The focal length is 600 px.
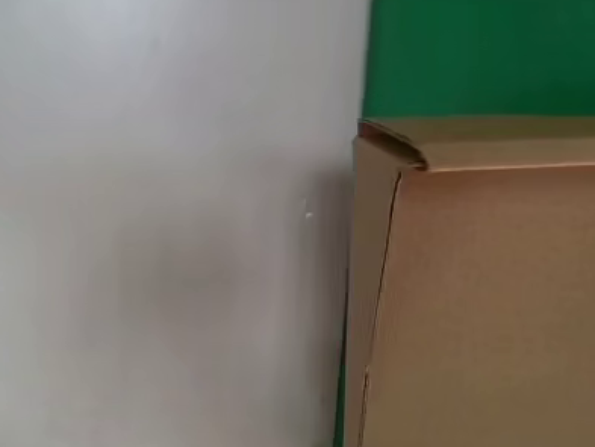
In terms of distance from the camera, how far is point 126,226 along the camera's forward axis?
26.4 centimetres

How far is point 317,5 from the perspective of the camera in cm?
26.3

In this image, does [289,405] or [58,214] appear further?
[289,405]

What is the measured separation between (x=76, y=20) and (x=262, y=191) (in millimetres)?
103

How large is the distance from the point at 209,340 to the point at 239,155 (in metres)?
0.09

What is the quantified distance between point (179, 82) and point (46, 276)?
103mm

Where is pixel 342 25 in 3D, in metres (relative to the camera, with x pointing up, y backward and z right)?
(0.086, -0.266, 0.020)

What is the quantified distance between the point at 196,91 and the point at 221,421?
0.16m

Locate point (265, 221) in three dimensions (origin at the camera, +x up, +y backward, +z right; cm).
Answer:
(0.0, -27.5, -1.5)

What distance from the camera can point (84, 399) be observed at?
10.84 inches

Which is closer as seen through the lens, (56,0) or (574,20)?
(56,0)

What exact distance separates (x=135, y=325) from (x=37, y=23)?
13.3cm

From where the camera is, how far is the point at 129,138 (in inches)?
10.15

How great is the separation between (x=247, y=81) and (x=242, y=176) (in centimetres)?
4.1

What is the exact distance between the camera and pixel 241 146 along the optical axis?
0.874 ft

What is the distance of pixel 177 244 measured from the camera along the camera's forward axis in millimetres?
270

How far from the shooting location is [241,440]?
293mm

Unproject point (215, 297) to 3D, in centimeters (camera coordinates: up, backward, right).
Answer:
(-3.5, -27.7, -3.8)

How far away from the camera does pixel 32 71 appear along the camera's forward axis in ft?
0.81

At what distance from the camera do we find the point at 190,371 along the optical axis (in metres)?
0.28

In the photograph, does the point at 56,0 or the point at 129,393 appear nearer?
the point at 56,0
